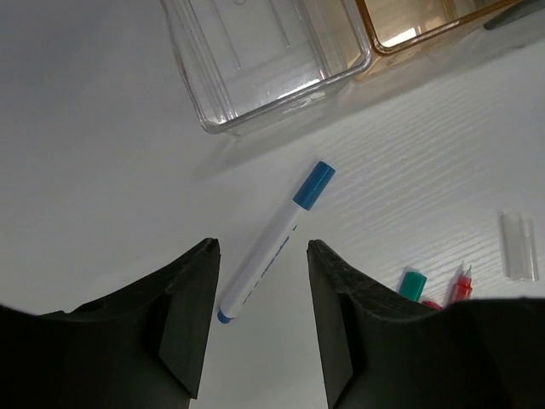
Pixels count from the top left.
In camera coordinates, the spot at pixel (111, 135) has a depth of 21.3 cm.
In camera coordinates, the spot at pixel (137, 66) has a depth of 20.7 cm.
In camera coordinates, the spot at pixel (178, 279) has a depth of 9.6 cm.
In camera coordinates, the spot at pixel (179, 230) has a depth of 21.9 cm.
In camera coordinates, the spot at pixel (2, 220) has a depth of 22.3 cm.
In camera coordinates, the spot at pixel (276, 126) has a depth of 20.8 cm.
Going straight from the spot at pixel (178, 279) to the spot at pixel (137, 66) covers 16.7 cm.
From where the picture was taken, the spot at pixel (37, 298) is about 22.9 cm away.
